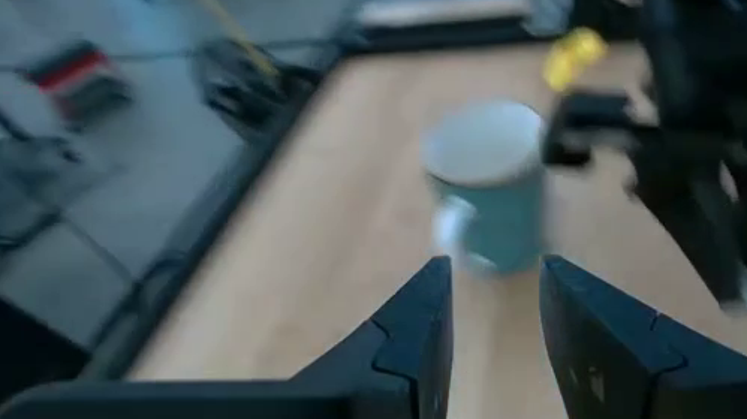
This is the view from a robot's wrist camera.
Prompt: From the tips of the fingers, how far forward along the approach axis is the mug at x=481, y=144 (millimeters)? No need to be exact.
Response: 238

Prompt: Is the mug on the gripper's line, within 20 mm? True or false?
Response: false

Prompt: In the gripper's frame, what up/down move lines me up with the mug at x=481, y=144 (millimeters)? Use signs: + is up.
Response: -35

